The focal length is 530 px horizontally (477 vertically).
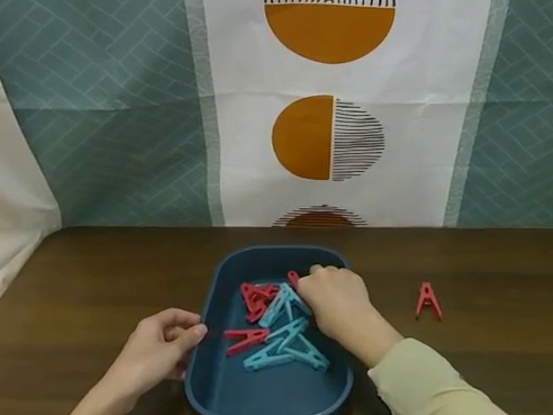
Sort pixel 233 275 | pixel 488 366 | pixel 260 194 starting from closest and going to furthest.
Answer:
1. pixel 488 366
2. pixel 233 275
3. pixel 260 194

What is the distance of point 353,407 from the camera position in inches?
23.05

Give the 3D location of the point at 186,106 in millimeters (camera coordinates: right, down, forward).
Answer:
(-116, -146, 682)

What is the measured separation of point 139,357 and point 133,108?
1.067 ft

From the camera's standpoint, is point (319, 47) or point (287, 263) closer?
point (319, 47)

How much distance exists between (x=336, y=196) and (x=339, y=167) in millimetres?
60

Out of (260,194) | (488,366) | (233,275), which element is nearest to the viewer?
(488,366)

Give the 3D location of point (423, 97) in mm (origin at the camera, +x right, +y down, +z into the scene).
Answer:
(182, -150, 633)

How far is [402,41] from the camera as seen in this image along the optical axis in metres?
0.59

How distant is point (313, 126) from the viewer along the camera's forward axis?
67.9 centimetres

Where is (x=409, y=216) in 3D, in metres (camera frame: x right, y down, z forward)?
(0.196, 0.015, 0.777)

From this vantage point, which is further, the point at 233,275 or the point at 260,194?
the point at 260,194

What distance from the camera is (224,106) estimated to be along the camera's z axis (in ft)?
2.28

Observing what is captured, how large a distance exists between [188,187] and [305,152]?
0.19 m

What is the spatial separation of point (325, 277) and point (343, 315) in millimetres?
66

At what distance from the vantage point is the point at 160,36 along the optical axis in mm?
588

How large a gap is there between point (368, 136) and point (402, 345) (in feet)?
1.01

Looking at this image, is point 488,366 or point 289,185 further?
point 289,185

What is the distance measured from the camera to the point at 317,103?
2.151ft

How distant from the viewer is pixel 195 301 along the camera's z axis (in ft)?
2.47

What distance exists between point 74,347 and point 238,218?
281 mm

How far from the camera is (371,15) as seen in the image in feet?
1.89

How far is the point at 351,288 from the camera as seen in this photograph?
0.57 meters
